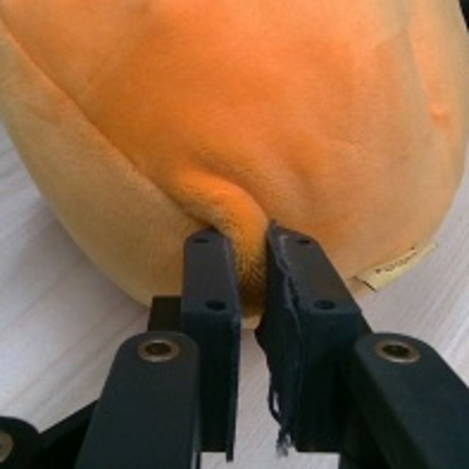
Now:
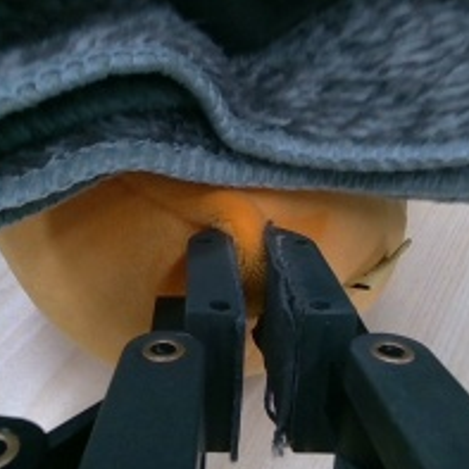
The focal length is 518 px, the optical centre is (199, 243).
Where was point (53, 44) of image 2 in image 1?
moved
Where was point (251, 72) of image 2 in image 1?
moved
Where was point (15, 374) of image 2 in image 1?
[50, 244]
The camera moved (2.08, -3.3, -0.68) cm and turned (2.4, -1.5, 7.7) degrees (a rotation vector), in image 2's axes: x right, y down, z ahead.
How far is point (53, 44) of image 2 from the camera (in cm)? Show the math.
Same point in image 1: it moved, so can't triangulate
Depth: about 7.6 cm
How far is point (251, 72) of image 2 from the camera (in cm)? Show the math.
Same point in image 1: it moved, so can't triangulate
Depth: about 9.3 cm
